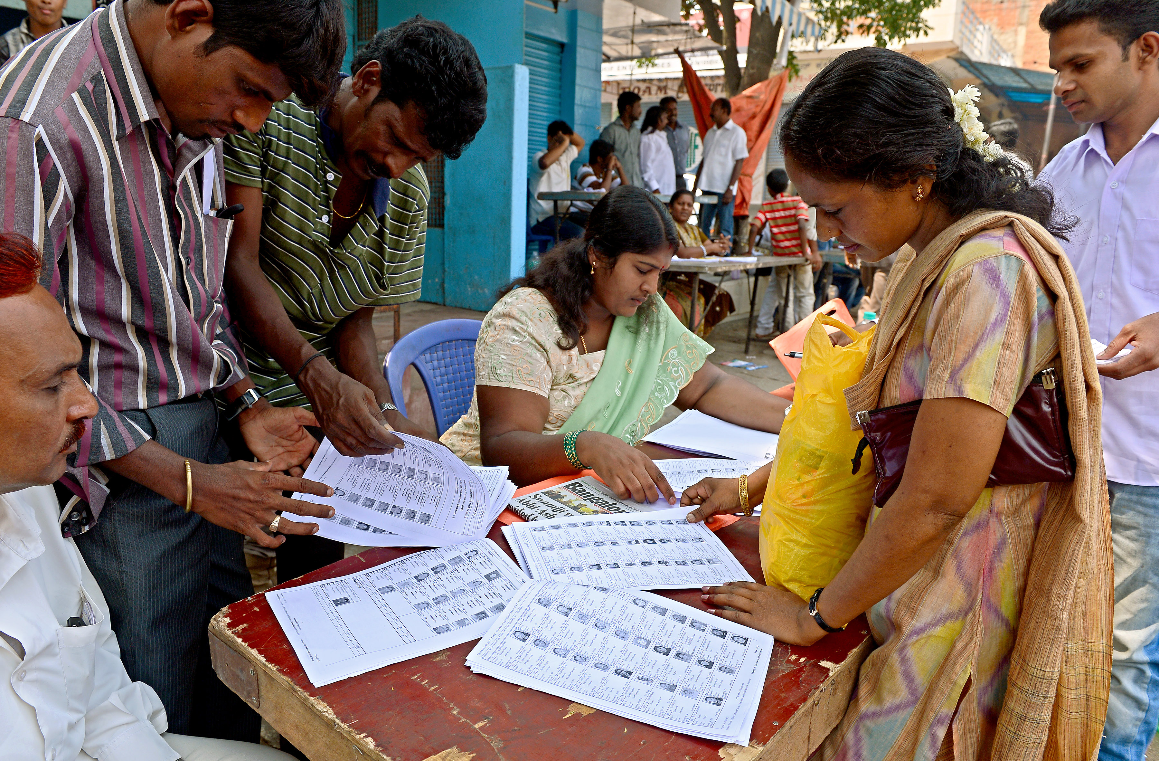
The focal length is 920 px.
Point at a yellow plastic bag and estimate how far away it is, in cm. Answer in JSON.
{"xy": [816, 470], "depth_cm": 116.0}
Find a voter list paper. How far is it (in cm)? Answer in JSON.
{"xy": [629, 658], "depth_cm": 103.6}
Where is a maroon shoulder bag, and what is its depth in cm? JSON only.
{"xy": [1016, 449], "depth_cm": 98.8}
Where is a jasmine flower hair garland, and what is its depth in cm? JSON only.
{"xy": [973, 122], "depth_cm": 104.7}
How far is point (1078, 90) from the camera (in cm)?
165.8
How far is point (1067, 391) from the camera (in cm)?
98.8
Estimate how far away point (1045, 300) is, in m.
0.98
